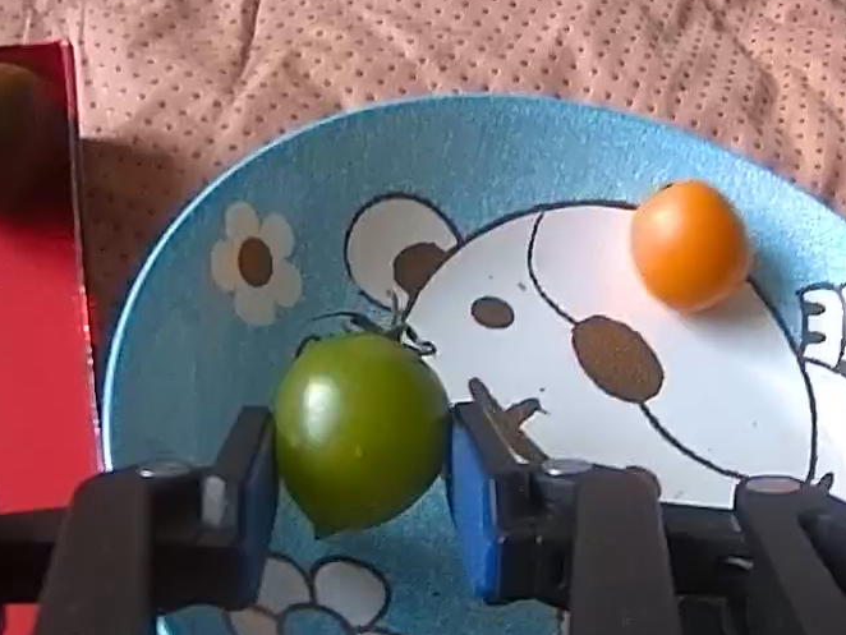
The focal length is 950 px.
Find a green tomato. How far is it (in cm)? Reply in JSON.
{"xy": [361, 429], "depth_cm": 13.7}
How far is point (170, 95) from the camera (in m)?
0.27
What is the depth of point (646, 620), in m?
0.07
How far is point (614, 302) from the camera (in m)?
0.24
